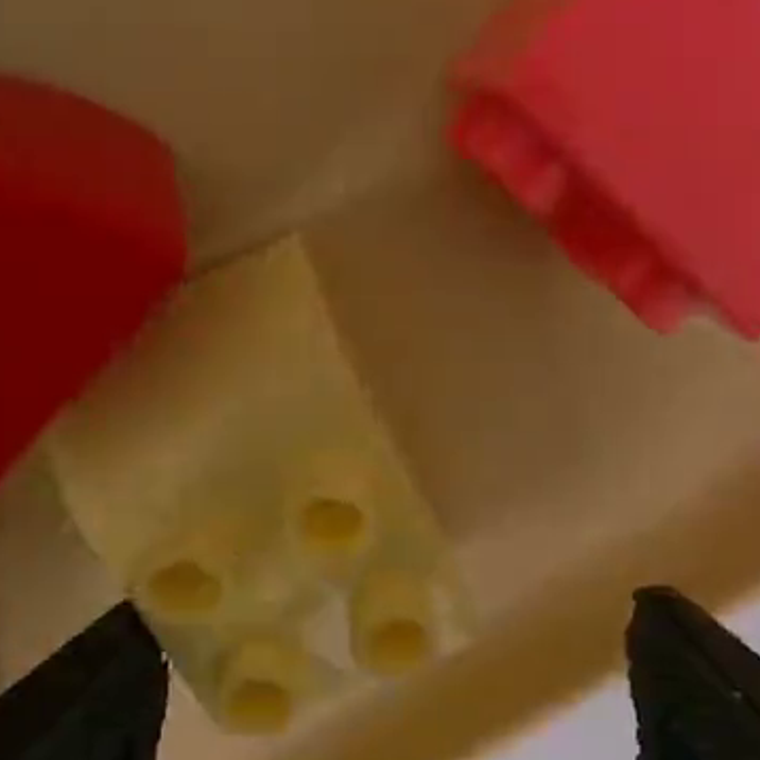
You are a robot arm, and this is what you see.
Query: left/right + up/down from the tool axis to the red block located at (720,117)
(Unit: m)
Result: 0.025 m to the right / 0.060 m up.
